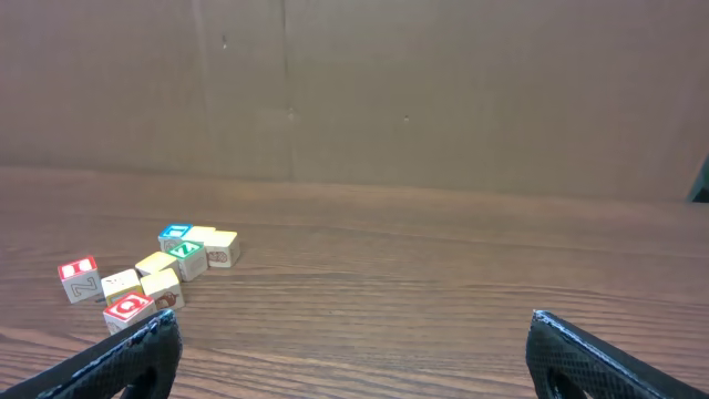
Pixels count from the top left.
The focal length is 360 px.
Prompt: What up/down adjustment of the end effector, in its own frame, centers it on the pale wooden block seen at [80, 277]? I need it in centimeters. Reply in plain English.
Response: You'd move 15.0 centimetres down.

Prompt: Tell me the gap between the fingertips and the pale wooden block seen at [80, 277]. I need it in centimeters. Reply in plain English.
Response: approx 38.0 centimetres

